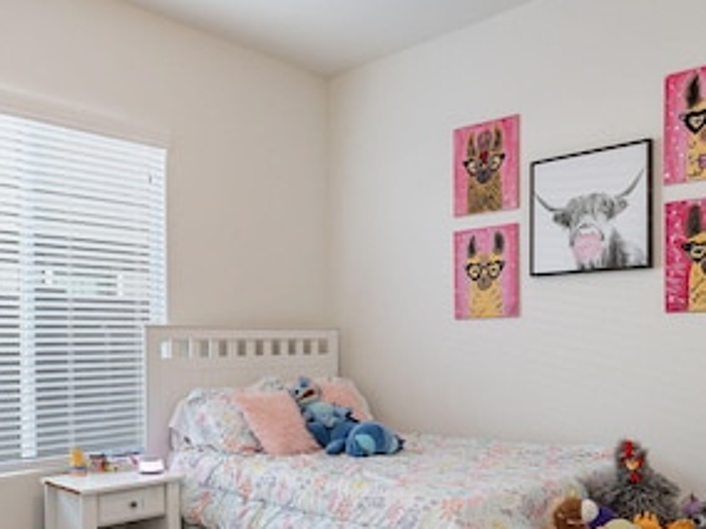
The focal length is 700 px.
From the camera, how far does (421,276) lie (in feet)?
13.9

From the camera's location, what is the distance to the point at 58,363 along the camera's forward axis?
3.31 metres

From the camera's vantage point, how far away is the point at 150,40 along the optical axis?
3853 millimetres

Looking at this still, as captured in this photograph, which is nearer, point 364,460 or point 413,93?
point 364,460

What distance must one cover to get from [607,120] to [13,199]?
9.32 ft

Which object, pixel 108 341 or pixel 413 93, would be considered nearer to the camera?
pixel 108 341

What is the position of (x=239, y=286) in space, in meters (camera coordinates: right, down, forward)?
(-0.68, 0.15, 4.16)

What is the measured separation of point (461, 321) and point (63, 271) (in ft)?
7.04

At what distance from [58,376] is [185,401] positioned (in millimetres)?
644

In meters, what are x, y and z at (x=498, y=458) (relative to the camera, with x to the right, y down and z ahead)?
(0.64, 0.88, 3.13)

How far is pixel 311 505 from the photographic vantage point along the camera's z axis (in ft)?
8.70

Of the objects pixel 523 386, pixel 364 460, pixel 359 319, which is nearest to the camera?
pixel 364 460

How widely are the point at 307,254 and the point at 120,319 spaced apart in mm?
1394

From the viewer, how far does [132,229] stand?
3.70 meters

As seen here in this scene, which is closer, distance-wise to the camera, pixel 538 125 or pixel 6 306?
pixel 6 306

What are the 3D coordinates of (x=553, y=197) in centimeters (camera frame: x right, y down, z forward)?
(99, -32, 368)

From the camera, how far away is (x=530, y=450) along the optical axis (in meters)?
3.31

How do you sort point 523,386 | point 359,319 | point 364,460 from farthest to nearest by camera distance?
point 359,319, point 523,386, point 364,460

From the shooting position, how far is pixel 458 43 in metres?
4.18

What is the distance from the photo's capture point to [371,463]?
3.01 m

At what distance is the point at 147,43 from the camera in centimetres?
384

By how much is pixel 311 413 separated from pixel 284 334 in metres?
0.85

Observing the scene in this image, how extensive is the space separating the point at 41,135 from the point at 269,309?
1634 millimetres
